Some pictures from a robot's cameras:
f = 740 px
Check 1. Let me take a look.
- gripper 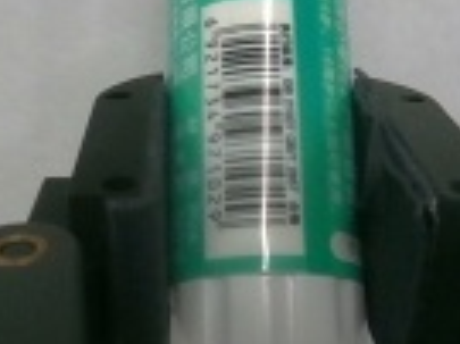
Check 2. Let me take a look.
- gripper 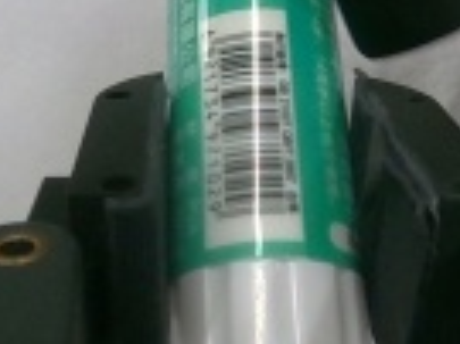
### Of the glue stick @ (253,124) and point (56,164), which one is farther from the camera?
point (56,164)

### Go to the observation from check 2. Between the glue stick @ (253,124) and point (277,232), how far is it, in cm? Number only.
1.4

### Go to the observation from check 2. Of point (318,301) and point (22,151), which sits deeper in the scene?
point (22,151)

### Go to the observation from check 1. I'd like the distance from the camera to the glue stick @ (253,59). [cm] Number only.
8.7

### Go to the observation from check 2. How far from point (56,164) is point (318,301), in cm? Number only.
13.4

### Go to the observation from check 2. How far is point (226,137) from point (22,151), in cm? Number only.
12.9

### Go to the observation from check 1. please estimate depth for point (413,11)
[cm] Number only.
14.0

